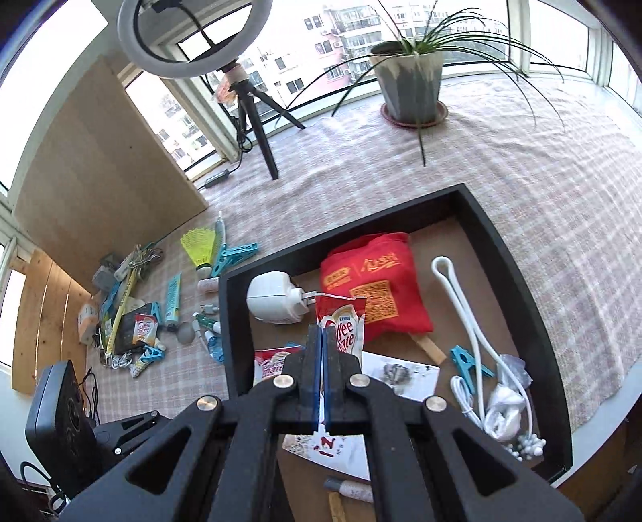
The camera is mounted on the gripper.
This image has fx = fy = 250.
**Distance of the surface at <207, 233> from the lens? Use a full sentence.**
From where the picture was taken, the surface at <207, 233> is about 36.6 centimetres away.

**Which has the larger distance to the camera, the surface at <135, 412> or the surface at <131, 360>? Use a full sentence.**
From the camera's viewpoint, the farther of the surface at <135, 412> and the surface at <131, 360> is the surface at <131, 360>.

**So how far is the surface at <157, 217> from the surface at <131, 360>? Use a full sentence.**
Going straight from the surface at <157, 217> to the surface at <131, 360> covers 30.0 centimetres.

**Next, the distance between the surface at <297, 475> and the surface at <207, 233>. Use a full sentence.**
A straight line from the surface at <297, 475> to the surface at <207, 233> would be 36.6 centimetres long.

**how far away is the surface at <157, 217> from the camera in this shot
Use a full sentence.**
The distance from the camera to the surface at <157, 217> comes out to 43.0 centimetres.

